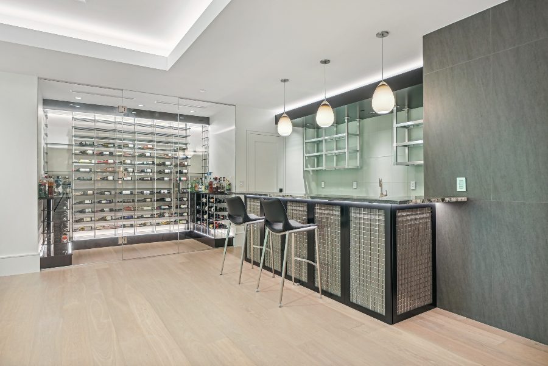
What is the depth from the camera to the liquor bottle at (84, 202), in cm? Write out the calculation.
Edges: (74, 202), (92, 201)
True size across the line of sight ≈ 29.0 cm
Apparent size = √((92 − 74)² + (202 − 201)²) = 18 px
Focal length ≈ 310 px
Distance from the camera = focal length × true size / apparent size = 310 × 29.0 / 18 = 499.4 cm
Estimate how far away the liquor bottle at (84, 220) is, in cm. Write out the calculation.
Edges: (74, 220), (91, 219)
True size across the line of sight ≈ 28.6 cm
Apparent size = √((91 − 74)² + (220 − 219)²) = 17 px
Distance from the camera = focal length × true size / apparent size = 310 × 28.6 / 17 = 521.5 cm
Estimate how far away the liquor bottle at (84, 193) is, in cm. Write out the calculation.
Edges: (74, 194), (93, 192)
True size across the line of sight ≈ 30.9 cm
Apparent size = √((93 − 74)² + (194 − 192)²) = 19 px
Distance from the camera = focal length × true size / apparent size = 310 × 30.9 / 19 = 504.2 cm
